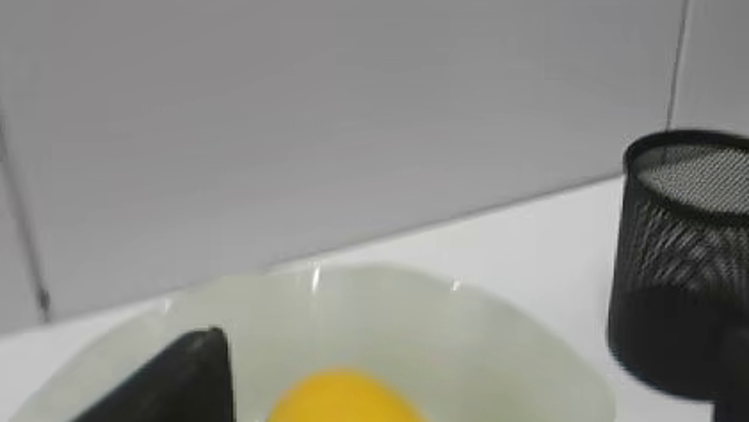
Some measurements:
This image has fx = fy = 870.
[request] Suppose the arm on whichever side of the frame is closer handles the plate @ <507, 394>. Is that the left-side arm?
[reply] No.
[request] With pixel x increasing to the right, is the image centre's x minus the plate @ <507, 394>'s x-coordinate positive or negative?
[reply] Negative.
